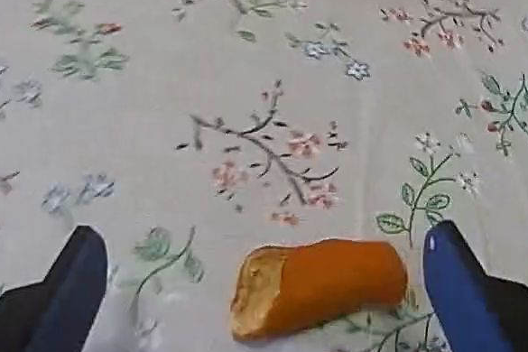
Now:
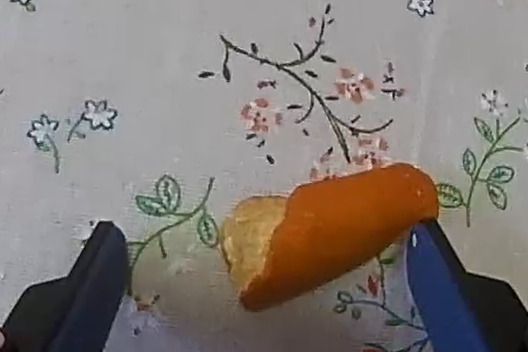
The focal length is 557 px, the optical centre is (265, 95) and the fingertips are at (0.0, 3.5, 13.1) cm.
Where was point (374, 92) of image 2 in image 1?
[321, 147]
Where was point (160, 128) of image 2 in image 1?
[148, 191]
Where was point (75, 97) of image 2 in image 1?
[78, 173]
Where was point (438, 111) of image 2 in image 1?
[377, 156]
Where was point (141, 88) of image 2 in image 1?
[130, 161]
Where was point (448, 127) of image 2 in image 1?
[387, 168]
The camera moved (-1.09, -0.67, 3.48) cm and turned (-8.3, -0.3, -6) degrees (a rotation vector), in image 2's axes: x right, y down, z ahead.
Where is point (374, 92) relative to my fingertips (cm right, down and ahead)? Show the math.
Same point in image 1: (321, 147)
Lens distortion: small
Without the rotation = (321, 147) rotated by (8.3, 0.3, 6) degrees = (322, 72)
Disparity in x = 322 - 374 = -52 px
Pixels from centre = 322 - 265 = 57 px
Depth = (focal length · move right - pixels from centre · move ahead) / disparity = (557 · (-1.09) - 57 · 3.48) / (-52) = (-607.13 - 198.36) / (-52) = -805.49 / (-52) = 15.5 cm
Right of the camera = (x - centre x) · depth / focal length = (374 - 265) · 15.5 / 557 = 3.0 cm
Down from the camera = (y - centre y) · depth / focal length = (92 - 95) · 15.5 / 557 = -0.1 cm
Offset = (right, down, depth) - fingertips = (3.0, -0.1, 15.5) - (0.0, 3.5, 13.1) = (3.0, -3.6, 2.4) cm
Would the fingertips close on that exact spot? no
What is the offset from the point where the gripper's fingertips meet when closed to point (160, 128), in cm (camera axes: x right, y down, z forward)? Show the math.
Same point in image 1: (148, 191)
Lens distortion: too large to triangulate
Depth by eye ≈ 13.8 cm
Right of the camera = (x - centre x) · depth / focal length = (160 - 265) · 13.8 / 557 = -2.6 cm
Down from the camera = (y - centre y) · depth / focal length = (128 - 95) · 13.8 / 557 = 0.8 cm
Offset = (right, down, depth) - fingertips = (-2.6, 0.8, 13.8) - (0.0, 3.5, 13.1) = (-2.6, -2.7, 0.7) cm
Would the fingertips close on that exact spot? no
